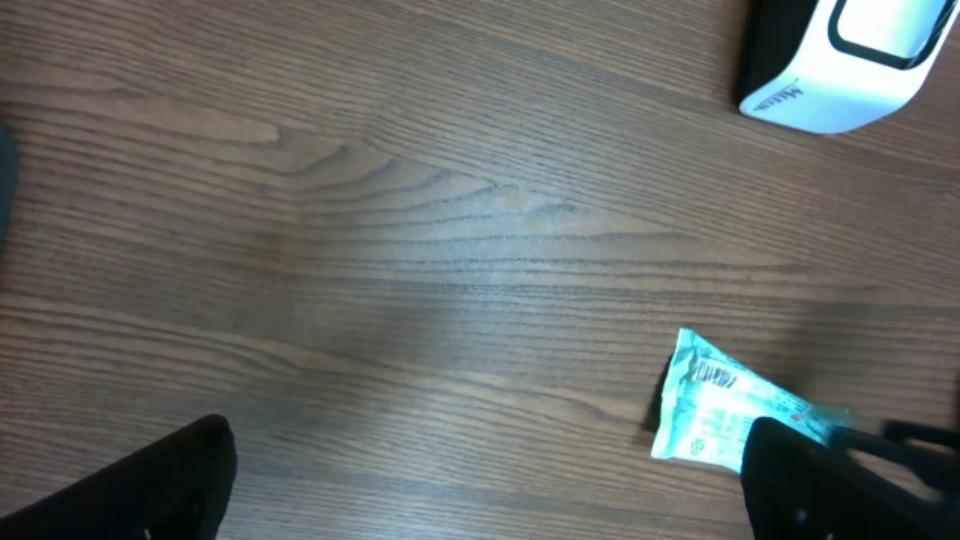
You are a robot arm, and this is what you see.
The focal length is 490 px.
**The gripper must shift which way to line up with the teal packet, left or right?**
Right.

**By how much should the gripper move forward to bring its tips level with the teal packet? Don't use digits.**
Twenty centimetres.

